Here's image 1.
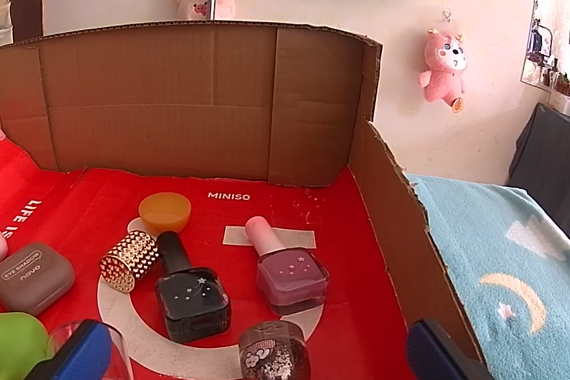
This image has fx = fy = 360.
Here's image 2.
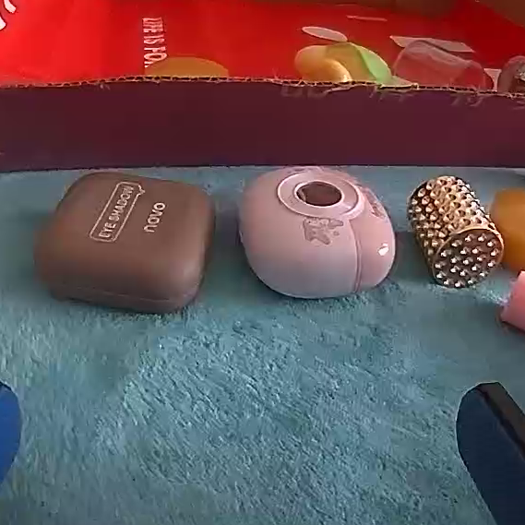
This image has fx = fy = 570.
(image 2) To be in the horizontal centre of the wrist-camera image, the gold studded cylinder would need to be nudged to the left.
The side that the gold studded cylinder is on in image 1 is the left.
